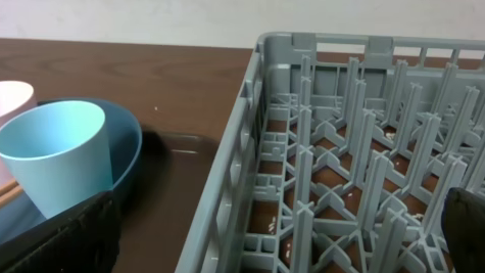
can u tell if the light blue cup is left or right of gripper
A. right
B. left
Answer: B.
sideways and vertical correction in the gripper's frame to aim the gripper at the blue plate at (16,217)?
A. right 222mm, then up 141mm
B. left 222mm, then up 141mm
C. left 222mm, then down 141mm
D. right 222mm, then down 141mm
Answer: C.
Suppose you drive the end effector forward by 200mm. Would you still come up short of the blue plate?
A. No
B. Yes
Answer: A.
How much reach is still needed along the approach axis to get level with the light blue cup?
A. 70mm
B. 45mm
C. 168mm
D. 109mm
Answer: C.
